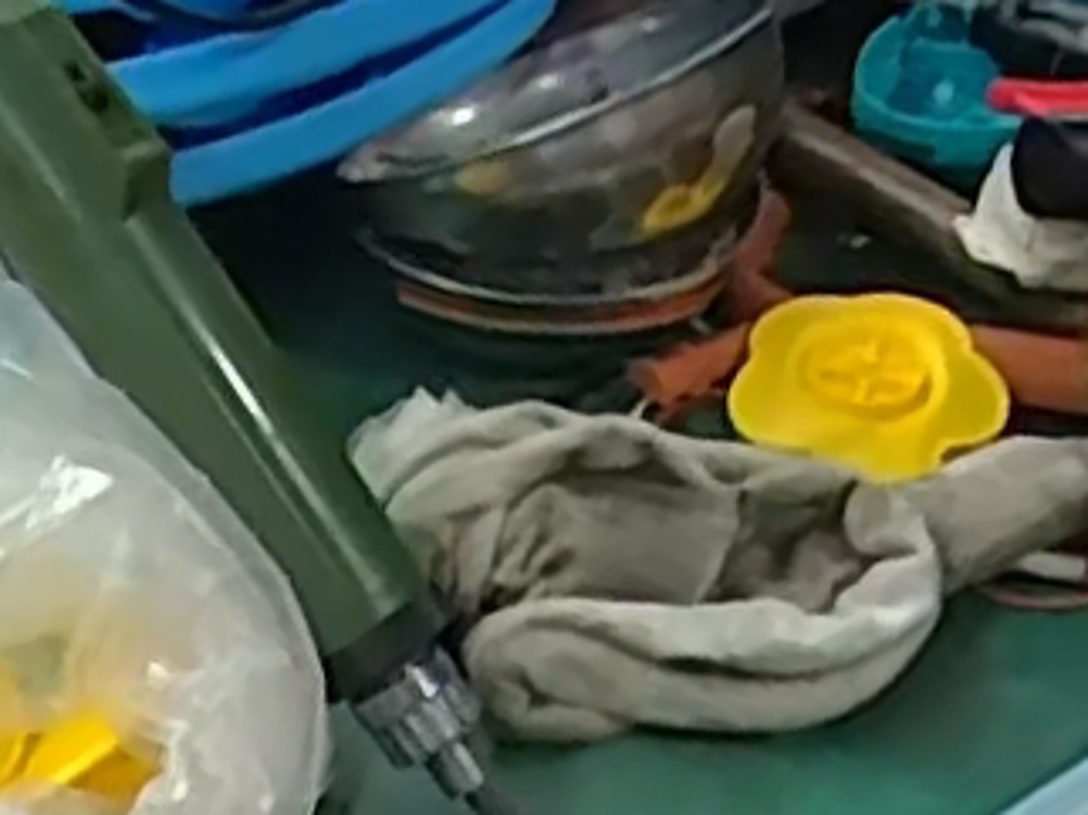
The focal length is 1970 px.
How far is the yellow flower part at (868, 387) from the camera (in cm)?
60.9
